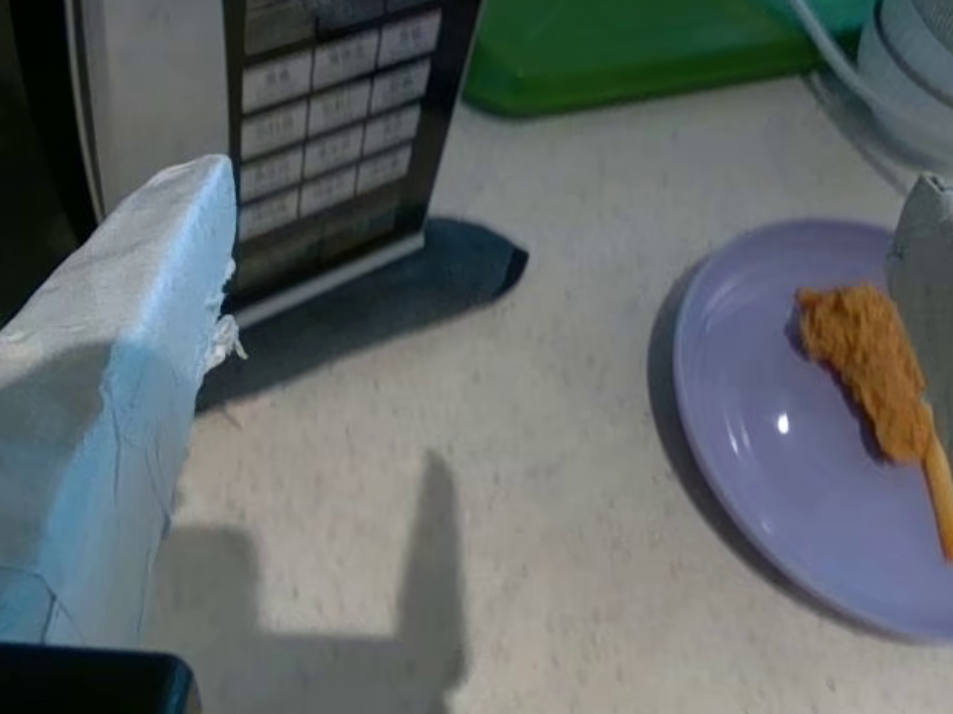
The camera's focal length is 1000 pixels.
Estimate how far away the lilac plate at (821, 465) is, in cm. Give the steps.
True size ~ 17.4 cm
Edges: (760, 228), (862, 621)
Size in the image = sqrt((862 - 760)**2 + (621 - 228)**2) = 406 px
Depth = focal length * true size / size in the image = 1000 * 17.4 / 406 = 42.9 cm
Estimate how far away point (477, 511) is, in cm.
37.2
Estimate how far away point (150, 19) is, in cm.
20.6
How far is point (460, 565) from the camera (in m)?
0.36
